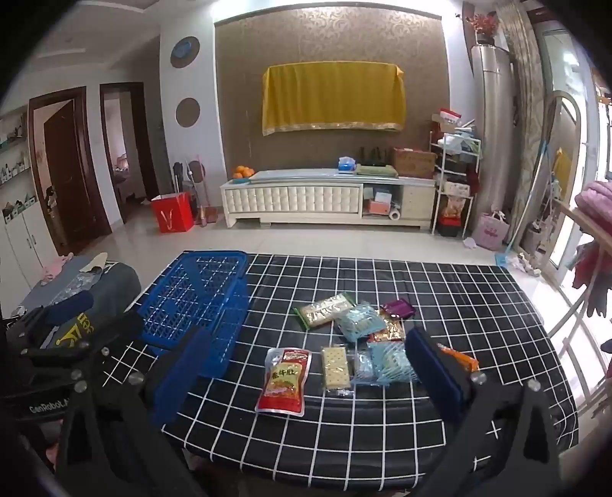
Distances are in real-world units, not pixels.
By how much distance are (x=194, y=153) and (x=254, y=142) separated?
0.645 meters

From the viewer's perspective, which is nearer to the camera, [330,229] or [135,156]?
[330,229]

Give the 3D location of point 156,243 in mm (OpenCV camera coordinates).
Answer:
(-1404, -153, 1863)

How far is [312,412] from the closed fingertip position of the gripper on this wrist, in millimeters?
280

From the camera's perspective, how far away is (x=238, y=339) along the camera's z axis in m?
0.453

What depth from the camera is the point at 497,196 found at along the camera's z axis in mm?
1402

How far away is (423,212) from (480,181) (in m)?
0.586

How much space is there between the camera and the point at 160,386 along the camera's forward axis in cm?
6.3

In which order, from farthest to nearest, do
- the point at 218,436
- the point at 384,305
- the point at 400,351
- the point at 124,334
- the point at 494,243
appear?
1. the point at 494,243
2. the point at 384,305
3. the point at 400,351
4. the point at 218,436
5. the point at 124,334

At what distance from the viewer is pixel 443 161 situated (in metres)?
1.402

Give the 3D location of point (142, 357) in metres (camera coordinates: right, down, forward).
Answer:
(-0.363, 0.216, 0.391)

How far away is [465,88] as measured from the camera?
1269mm

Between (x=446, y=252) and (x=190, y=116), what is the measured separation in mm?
2549

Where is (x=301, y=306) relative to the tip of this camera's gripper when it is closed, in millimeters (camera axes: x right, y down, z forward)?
(-12, 70, 402)

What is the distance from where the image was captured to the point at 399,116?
60.25 inches

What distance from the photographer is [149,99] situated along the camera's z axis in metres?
2.277

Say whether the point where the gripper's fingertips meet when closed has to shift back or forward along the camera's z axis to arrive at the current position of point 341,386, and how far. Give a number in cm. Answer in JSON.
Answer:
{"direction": "forward", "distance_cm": 21.9}

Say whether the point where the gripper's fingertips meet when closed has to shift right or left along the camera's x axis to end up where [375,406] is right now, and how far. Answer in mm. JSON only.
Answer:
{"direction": "right", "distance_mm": 111}

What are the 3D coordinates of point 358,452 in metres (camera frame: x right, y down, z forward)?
(0.075, 0.282, 0.251)

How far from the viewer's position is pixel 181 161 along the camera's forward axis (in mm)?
2012

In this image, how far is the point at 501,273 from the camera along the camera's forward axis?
56.7 cm

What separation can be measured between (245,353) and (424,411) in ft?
1.140

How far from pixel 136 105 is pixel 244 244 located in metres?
3.225

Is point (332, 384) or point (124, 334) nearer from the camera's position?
point (124, 334)

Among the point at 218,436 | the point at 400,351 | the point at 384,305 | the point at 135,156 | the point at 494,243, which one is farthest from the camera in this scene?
the point at 135,156

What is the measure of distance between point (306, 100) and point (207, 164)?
1.131 meters

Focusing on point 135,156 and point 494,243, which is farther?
point 135,156
